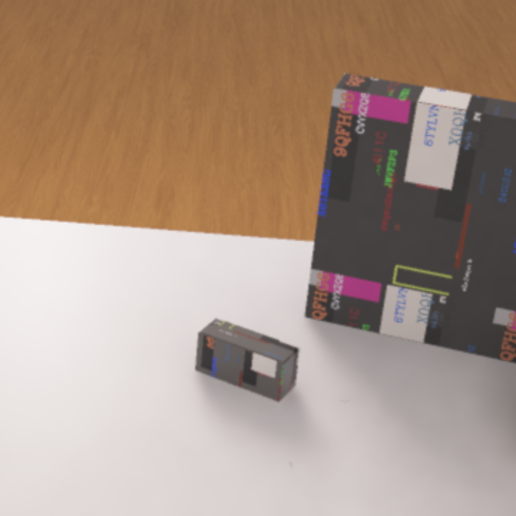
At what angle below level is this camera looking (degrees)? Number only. 27
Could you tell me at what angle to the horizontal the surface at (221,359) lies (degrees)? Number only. 90
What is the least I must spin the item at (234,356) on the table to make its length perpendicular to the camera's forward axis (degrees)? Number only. 28
